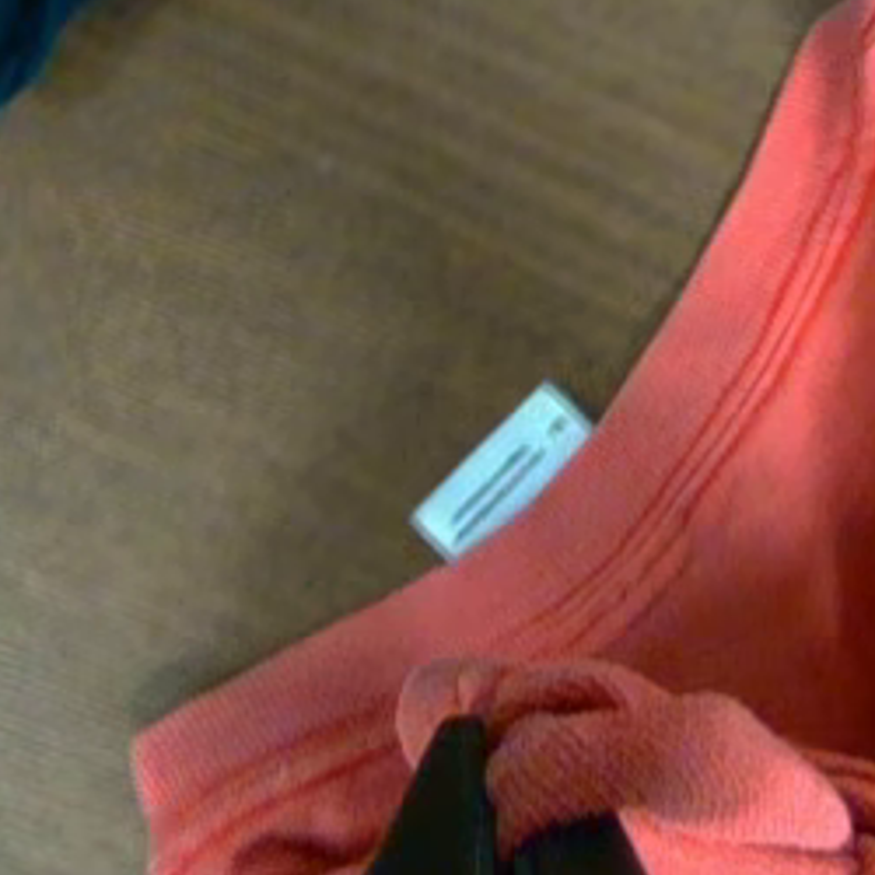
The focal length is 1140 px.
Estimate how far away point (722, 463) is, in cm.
20.2
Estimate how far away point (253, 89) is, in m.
0.204
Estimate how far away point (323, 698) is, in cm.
19.6
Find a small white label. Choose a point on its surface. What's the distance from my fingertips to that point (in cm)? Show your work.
Where the fingertips would meet: at (504, 775), depth: about 9.5 cm
Small white label: at (498, 470), depth: about 20.5 cm
Forward = object depth - fingertip depth = 20.5 - 9.5 = 11.0 cm
Right of the fingertips: about -0.2 cm
Down from the fingertips: about -1.6 cm
Total distance = sqrt(forward^2 + right^2 + down^2) = sqrt(11.0^2 + (-0.2)^2 + (-1.6)^2) = 11.1 cm
